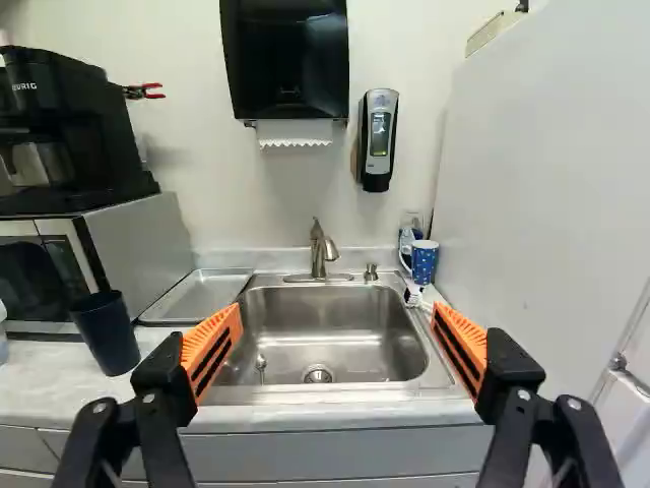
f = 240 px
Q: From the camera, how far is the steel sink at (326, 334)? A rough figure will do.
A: 0.89 m
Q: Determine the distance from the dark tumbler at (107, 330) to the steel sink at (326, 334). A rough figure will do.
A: 0.61 m
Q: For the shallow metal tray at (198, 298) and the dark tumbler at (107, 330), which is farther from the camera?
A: the shallow metal tray
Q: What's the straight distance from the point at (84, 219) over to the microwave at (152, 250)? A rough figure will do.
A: 0.21 m
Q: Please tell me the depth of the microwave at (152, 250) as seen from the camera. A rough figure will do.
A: 0.71 m
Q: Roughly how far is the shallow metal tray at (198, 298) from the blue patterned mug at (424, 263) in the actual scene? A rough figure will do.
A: 0.75 m
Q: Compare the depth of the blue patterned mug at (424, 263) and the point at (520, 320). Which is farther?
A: the blue patterned mug at (424, 263)
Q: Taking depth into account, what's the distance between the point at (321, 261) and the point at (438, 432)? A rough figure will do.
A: 0.56 m
